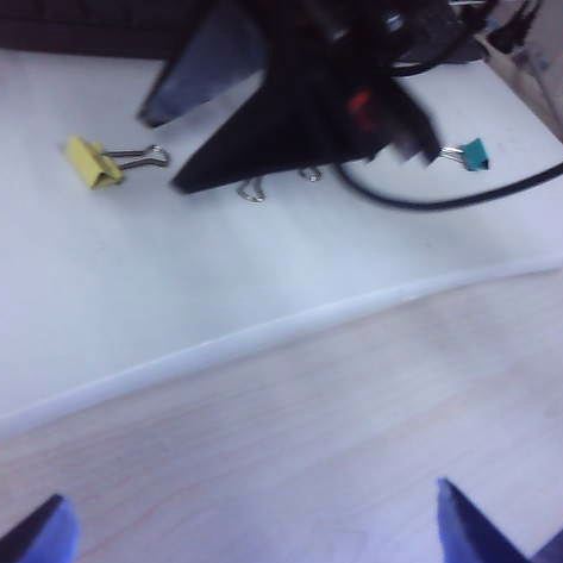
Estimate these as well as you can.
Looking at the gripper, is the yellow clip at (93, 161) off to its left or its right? left
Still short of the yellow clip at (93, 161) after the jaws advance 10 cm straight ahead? yes
